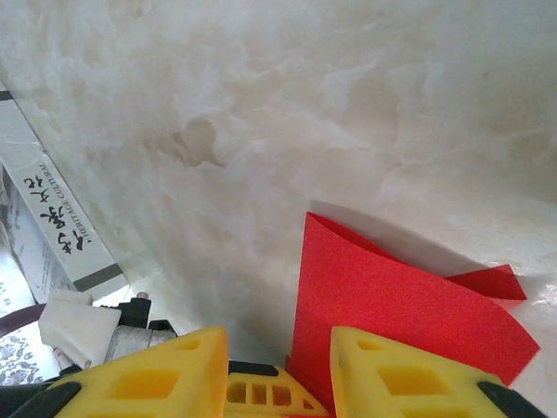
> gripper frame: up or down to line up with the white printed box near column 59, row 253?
down
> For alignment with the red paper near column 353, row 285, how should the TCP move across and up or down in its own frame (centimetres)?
right by 3.1 / down by 2.4
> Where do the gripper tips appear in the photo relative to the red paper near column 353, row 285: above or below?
below
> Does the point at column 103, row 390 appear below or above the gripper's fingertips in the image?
below
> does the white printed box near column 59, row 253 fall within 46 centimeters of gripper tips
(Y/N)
Y
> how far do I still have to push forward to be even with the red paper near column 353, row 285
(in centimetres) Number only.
5.5
